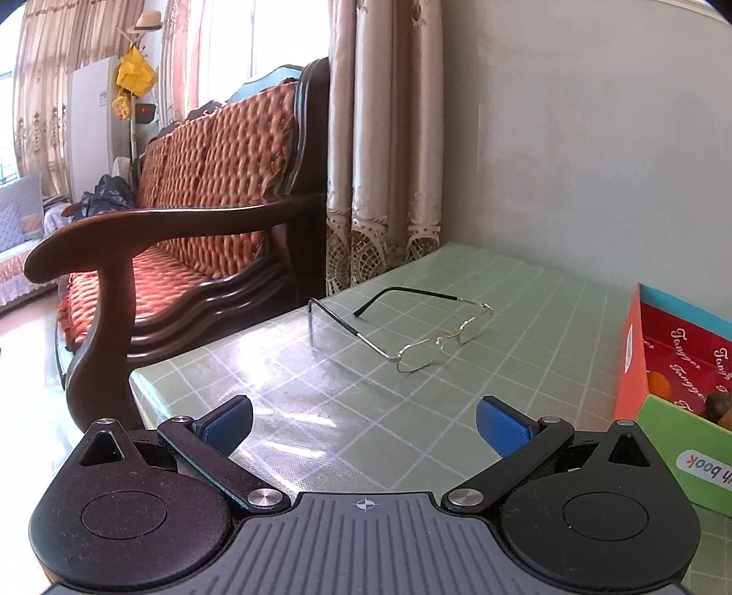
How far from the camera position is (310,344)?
0.960ft

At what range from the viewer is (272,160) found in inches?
27.45

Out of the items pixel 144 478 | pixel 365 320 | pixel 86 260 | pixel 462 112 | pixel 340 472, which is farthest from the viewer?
pixel 462 112

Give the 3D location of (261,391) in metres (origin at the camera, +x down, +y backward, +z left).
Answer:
(0.054, -0.235, 0.075)

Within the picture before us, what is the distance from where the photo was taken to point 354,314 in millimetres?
340

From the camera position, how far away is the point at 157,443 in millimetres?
80

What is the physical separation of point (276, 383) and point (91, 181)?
2.650 m

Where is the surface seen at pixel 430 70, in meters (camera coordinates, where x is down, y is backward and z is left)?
(-0.440, -0.491, -0.118)

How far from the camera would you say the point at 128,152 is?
1.684 m

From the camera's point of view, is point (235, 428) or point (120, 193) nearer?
point (235, 428)

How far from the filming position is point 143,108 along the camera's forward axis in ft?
5.175

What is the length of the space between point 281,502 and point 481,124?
2.204ft

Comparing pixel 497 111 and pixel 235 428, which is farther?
pixel 497 111

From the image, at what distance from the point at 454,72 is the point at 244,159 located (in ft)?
1.807

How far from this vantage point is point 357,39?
46.4 centimetres

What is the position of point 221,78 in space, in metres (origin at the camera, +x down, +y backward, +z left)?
(-1.097, -1.196, 0.663)

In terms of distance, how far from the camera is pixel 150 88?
4.854 feet

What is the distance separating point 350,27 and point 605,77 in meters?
0.458

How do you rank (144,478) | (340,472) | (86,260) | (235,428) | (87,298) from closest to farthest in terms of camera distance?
(144,478) → (235,428) → (340,472) → (86,260) → (87,298)

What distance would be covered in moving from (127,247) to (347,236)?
1.285ft

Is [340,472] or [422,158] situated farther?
[422,158]

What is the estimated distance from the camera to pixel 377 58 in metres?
0.474

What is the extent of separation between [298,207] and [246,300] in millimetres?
219
